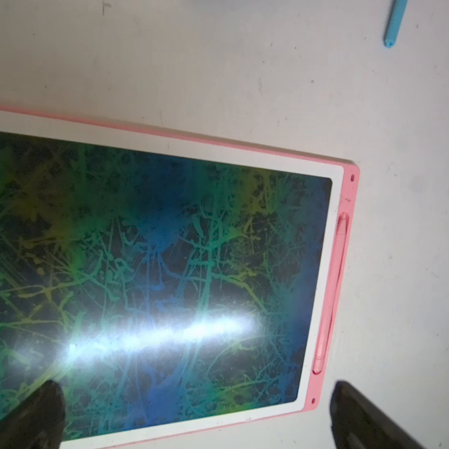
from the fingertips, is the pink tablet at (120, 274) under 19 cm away yep
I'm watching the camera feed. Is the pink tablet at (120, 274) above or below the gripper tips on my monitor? above
